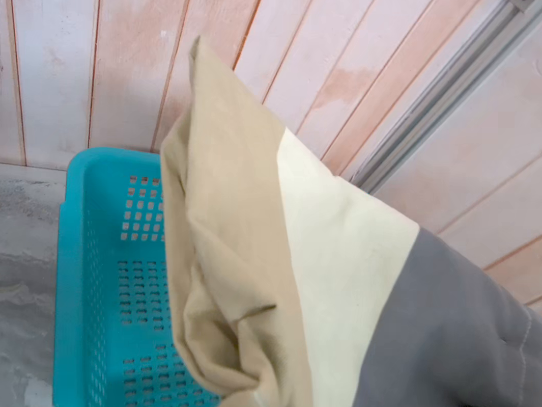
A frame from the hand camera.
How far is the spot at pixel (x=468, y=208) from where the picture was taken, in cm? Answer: It's about 45.2 centimeters away.
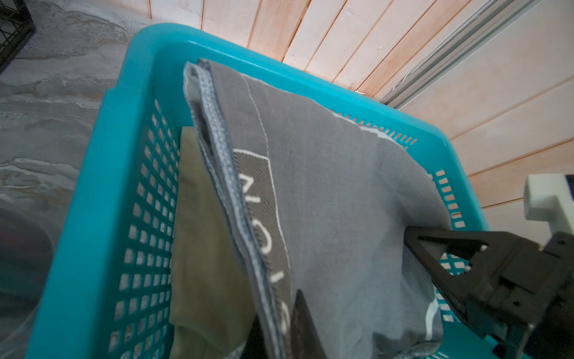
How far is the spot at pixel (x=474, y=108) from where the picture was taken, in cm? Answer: It's about 34.3 centimeters away.
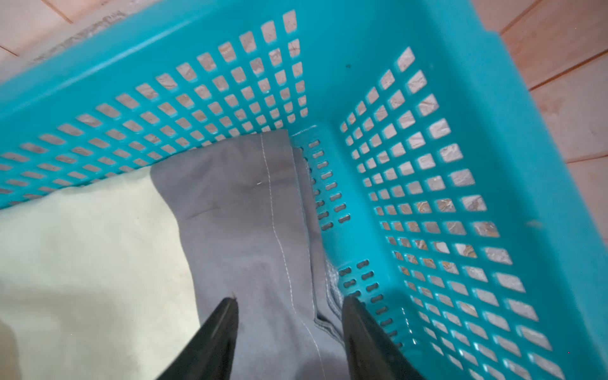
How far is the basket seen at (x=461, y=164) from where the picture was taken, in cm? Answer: It's about 8.6 centimeters away.
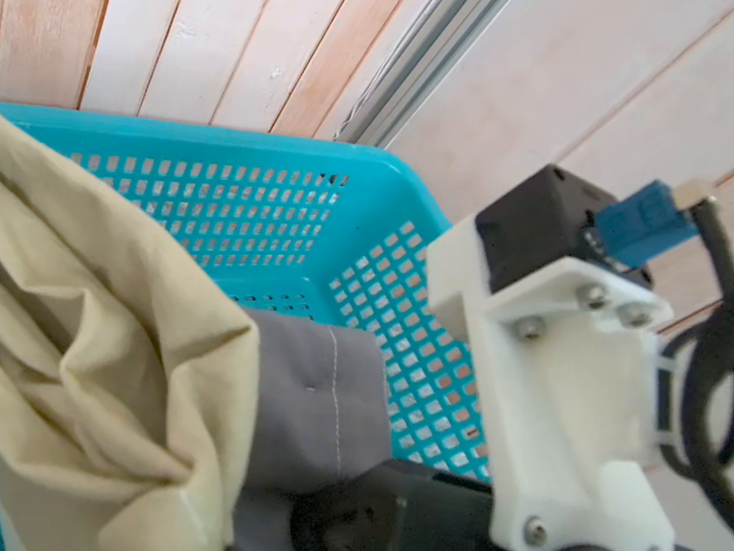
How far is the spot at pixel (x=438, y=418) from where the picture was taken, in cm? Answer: It's about 35.4 centimeters away.
